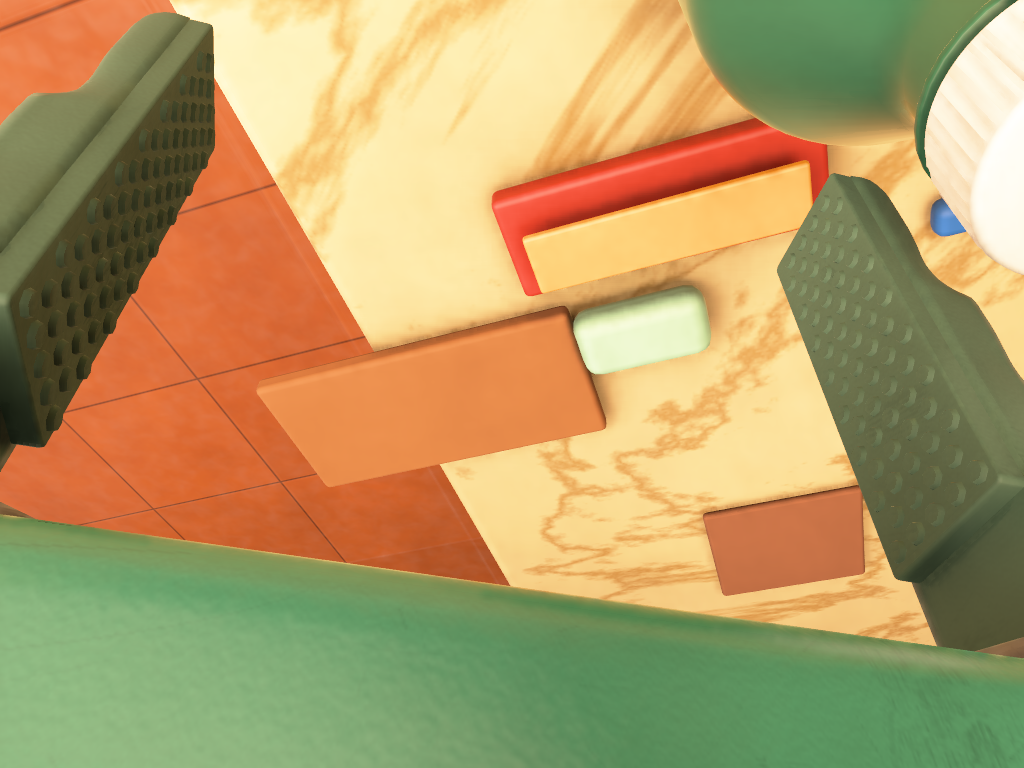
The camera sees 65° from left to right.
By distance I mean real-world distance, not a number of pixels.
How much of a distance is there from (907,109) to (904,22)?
0.042 feet

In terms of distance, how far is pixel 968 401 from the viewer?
0.332 feet

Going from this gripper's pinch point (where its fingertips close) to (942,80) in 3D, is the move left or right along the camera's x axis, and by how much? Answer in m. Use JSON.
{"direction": "right", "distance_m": 0.053}

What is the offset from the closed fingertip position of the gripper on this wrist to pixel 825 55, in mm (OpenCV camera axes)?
(49, -15, -9)

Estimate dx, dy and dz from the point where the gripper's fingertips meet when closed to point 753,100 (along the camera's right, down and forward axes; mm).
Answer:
(45, -17, 18)

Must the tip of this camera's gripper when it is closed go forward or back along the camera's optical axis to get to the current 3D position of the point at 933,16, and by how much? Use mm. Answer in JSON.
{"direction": "back", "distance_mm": 30}

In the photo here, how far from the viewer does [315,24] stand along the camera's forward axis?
286 millimetres

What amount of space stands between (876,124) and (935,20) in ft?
0.095

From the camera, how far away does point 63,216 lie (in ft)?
0.279

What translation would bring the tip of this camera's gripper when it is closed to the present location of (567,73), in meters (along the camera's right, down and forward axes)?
(0.018, -0.075, 0.156)

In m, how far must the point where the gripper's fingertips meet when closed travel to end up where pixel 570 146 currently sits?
0.186

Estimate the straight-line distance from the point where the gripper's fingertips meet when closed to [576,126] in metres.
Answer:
0.182

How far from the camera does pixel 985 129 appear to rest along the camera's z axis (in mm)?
92

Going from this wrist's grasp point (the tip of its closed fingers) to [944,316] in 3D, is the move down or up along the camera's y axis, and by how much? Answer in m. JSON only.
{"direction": "down", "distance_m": 0.029}

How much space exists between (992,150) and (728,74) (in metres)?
0.076

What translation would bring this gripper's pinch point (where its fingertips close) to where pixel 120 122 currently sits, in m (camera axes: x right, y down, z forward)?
(-0.051, 0.007, -0.041)

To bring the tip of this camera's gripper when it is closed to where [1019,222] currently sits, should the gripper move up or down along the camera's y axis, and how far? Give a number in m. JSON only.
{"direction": "down", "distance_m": 0.019}

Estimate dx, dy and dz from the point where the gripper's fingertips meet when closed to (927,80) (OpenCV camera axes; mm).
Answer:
(51, 0, -37)

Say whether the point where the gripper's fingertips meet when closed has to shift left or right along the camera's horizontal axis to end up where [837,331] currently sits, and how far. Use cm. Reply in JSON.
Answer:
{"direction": "right", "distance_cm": 5.0}

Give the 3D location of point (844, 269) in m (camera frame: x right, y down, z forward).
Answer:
(0.054, -0.019, 0.132)
